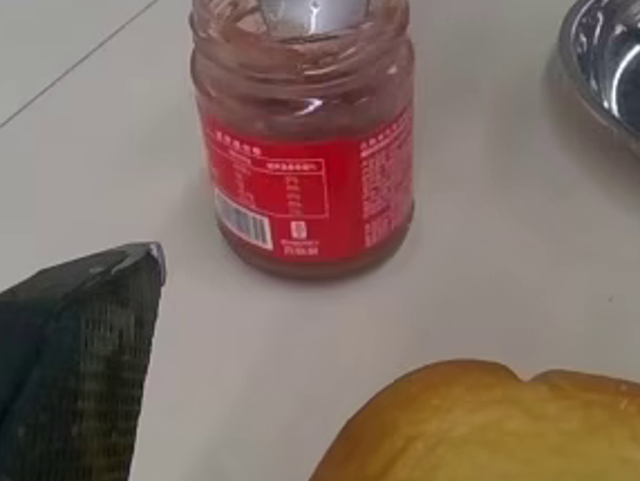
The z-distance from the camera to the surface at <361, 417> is 197 millimetres.
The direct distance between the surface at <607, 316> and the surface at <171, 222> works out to 133 millimetres.
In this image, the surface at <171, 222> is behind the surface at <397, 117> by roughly 55 millimetres.
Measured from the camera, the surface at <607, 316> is 237 millimetres away.
